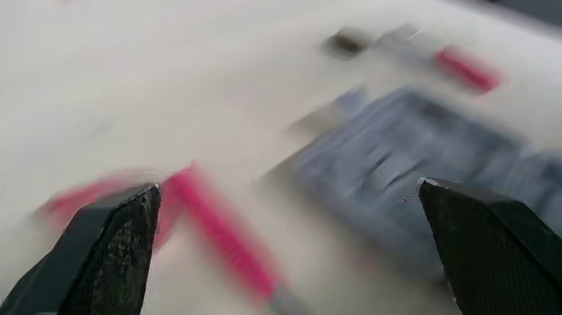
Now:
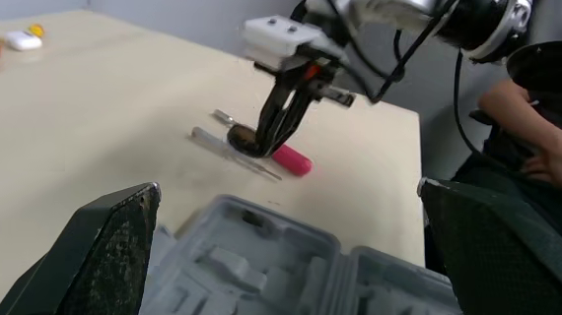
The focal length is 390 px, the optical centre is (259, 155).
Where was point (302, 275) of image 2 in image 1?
[482, 161]
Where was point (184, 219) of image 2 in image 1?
[371, 99]
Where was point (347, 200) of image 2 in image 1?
[536, 120]
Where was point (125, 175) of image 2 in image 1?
[319, 60]
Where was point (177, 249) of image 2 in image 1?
[368, 115]
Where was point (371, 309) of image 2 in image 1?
[553, 202]
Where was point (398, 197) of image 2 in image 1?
out of view
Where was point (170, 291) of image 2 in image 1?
[361, 141]
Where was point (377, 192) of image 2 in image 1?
out of view
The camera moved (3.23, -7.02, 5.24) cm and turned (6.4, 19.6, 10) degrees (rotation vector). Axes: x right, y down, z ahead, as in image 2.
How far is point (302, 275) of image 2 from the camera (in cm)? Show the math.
Match in image 1: (482, 161)
Lens distortion: small
With the camera's turn undone = (482, 161) rotated by (-6.4, -19.6, -10) degrees = (331, 178)
Parallax in y = 178 - 275 = -97 px
Pixels from centre = 178 - 155 = 23 px
Depth = (focal length * move down - pixels from centre * move ahead) / parallax = (390 * (-7.02) - 23 * 5.24) / (-97) = (-2737.8 - 120.52) / (-97) = -2858.32 / (-97) = 29.5 cm
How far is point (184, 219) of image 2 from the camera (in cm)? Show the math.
Match in image 1: (371, 99)
Lens distortion: small
With the camera's turn undone = (371, 99) rotated by (-6.4, -19.6, -10) degrees = (228, 138)
Parallax in y = 138 - 219 = -81 px
Pixels from centre = 138 - 155 = -17 px
Depth = (focal length * move down - pixels from centre * move ahead) / parallax = (390 * (-7.02) - (-17) * 5.24) / (-81) = (-2737.8 - (-89.08)) / (-81) = -2648.72 / (-81) = 32.7 cm
